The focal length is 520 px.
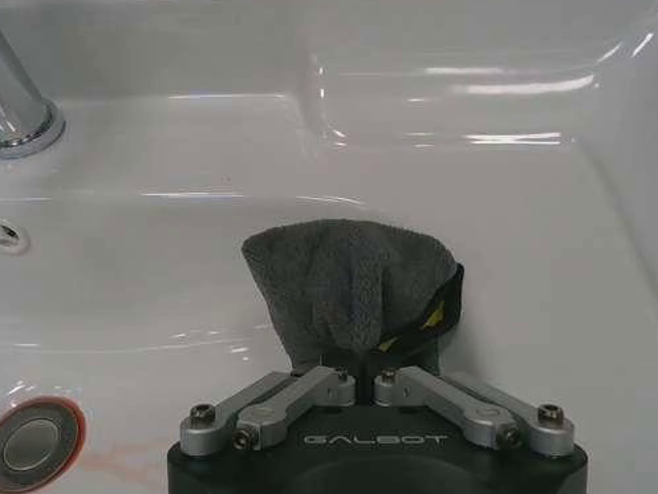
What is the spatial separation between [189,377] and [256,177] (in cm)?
13.6

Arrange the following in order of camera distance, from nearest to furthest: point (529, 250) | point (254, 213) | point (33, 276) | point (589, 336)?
point (589, 336) < point (529, 250) < point (254, 213) < point (33, 276)

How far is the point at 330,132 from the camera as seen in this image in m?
0.319

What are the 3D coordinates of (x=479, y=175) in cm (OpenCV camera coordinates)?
(8.4, -4.0, 28.9)

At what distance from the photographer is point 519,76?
0.306m

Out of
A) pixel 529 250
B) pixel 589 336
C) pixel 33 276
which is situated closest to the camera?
pixel 589 336

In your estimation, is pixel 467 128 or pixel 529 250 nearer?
pixel 529 250

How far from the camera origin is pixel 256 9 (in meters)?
0.308

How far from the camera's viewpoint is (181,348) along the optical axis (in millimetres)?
333

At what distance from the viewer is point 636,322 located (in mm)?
231

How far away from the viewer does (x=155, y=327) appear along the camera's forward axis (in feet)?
1.098

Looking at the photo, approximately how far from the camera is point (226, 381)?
1.056ft

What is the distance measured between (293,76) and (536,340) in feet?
0.709

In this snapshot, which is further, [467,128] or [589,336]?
[467,128]

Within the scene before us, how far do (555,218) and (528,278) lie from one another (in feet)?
0.151

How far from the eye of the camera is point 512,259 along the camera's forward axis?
0.256 meters

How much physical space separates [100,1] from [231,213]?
15.4 cm

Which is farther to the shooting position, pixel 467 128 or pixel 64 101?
pixel 64 101

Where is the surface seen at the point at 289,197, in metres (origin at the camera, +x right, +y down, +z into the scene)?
(-0.022, -0.028, 0.292)

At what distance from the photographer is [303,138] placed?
0.319 m

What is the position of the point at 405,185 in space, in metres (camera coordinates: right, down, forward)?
(0.042, -0.034, 0.287)

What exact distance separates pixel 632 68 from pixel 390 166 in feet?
0.479

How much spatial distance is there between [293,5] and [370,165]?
0.107 metres
